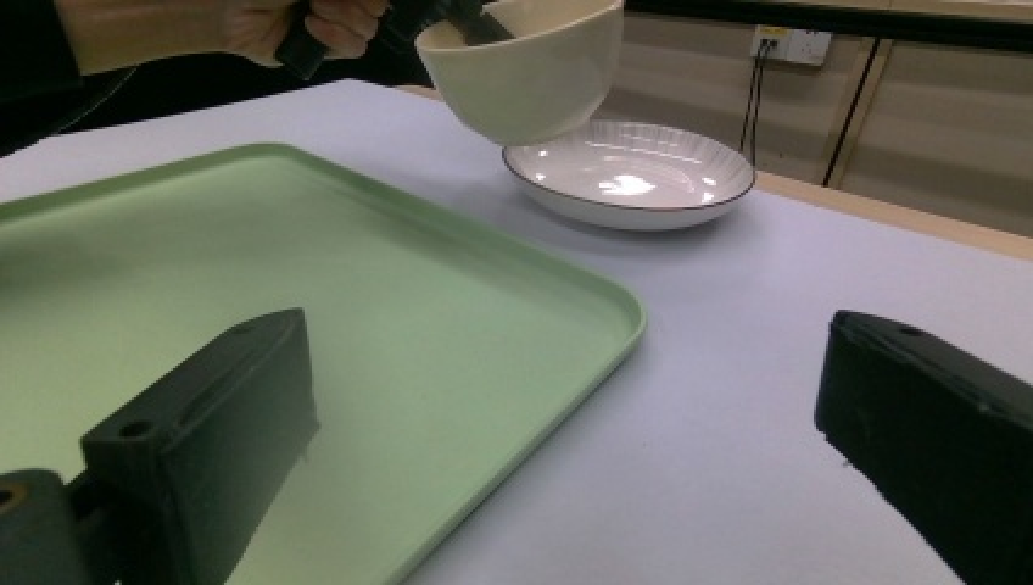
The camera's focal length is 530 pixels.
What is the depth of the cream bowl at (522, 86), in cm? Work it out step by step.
True size ≈ 10.2 cm
Edge pixels: (427, 71), (612, 71)
Apparent size = 612 - 427 = 185 px
Distance from the camera = focal length * true size / apparent size = 530 * 10.2 / 185 = 29.2 cm
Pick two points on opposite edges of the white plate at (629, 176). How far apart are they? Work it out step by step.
True size ≈ 17.2 cm
Edge pixels: (509, 164), (751, 186)
Apparent size = sqrt((751 - 509)^2 + (186 - 164)^2) = 243 px
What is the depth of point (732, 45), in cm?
142.2
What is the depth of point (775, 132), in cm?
144.6
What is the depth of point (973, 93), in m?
1.17
